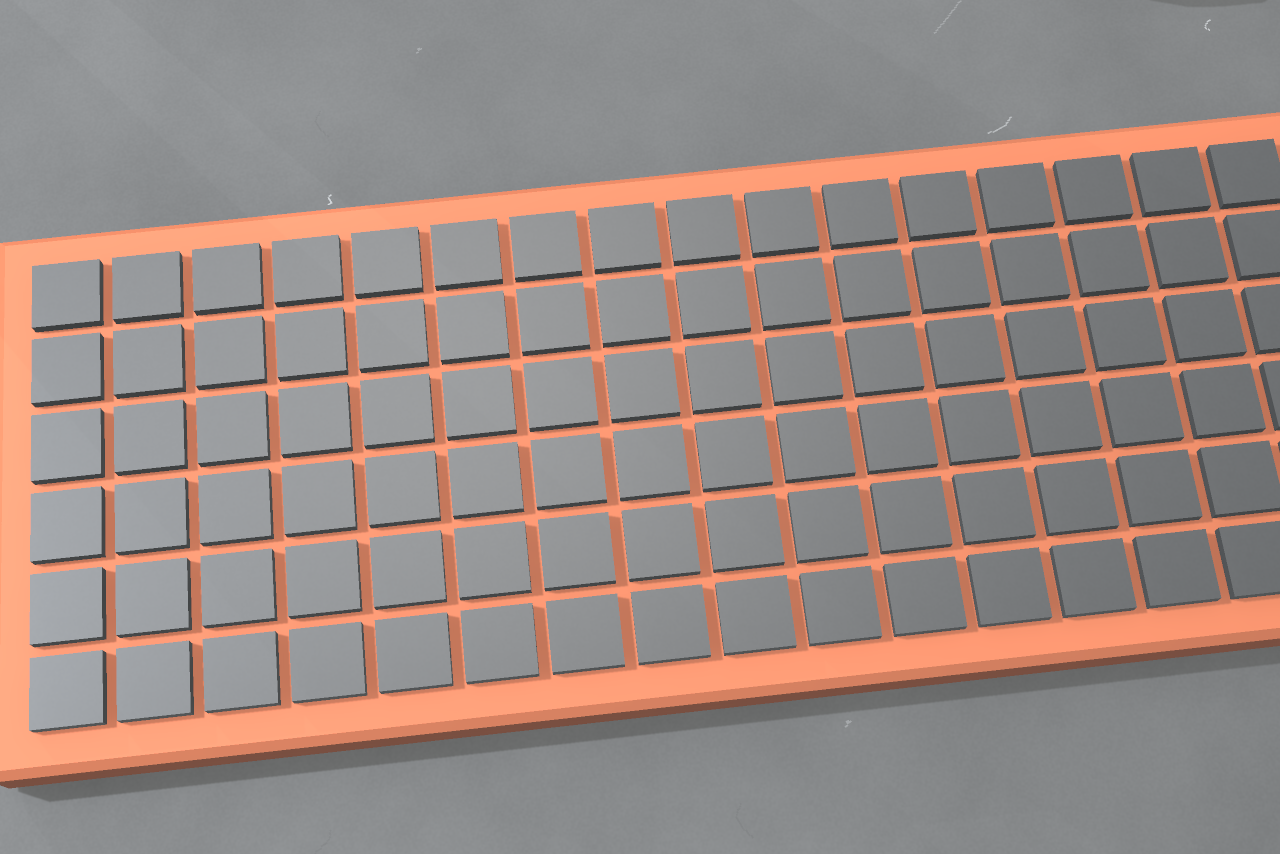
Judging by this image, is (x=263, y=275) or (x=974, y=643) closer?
(x=974, y=643)

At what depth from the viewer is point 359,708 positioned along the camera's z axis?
375 mm

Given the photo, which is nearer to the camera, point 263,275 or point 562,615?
point 562,615

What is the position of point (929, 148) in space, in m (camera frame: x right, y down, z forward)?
(0.071, -0.069, 0.421)

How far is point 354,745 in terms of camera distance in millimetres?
378

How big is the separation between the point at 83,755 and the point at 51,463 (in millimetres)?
67

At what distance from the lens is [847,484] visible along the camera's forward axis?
0.391 m

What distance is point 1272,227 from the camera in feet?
1.340

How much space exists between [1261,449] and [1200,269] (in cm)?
4.6

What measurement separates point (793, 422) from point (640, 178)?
74 millimetres

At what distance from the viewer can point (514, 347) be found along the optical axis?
1.321 feet

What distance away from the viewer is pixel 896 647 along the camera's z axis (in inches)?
14.90

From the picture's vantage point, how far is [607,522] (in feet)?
1.264

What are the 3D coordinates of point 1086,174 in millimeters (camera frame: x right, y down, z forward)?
(108, -61, 413)

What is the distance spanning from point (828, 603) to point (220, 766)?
14.1cm

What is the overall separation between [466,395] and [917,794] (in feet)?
0.448

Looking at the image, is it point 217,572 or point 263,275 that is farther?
point 263,275

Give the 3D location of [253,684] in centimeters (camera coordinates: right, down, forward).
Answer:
(-8.4, 5.6, 37.4)

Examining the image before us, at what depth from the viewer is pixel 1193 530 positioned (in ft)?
1.260

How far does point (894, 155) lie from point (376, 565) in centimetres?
16.0

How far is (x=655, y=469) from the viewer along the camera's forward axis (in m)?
0.389
